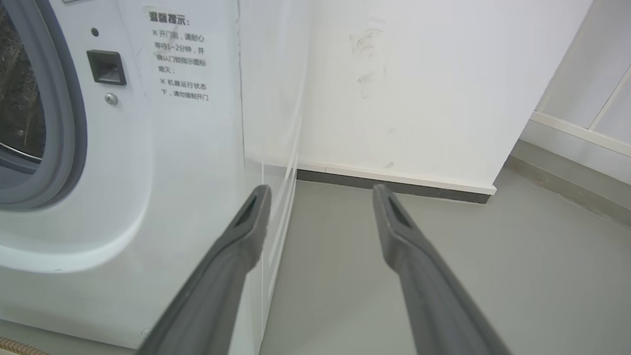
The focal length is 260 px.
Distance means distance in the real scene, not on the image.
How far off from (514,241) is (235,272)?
0.96m

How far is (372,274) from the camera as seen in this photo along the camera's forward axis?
2.060ft

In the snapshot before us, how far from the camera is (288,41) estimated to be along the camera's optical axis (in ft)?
1.04

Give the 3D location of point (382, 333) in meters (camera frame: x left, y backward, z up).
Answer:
(-0.136, -0.513, -0.316)

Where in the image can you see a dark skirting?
(397, 186)

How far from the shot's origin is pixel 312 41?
70.2cm

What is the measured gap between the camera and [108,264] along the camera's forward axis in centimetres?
27.3

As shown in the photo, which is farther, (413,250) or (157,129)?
(157,129)

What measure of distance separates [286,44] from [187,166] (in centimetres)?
19.6

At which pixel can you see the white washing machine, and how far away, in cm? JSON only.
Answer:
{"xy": [141, 165], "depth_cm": 22.0}

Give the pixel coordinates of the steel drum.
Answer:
(8, 97)

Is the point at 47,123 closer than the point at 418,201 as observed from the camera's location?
Yes

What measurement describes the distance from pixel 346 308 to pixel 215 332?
55.7cm

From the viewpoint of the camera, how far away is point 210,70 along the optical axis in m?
0.15

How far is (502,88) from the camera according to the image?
0.71 m

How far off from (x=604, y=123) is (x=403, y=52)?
1073mm

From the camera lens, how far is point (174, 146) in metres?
0.18

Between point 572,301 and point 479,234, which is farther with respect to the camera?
point 479,234

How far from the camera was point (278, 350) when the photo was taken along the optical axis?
471 mm

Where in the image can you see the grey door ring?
(63,118)

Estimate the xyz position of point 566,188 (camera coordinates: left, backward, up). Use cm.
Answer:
(-102.1, -100.0, -4.6)
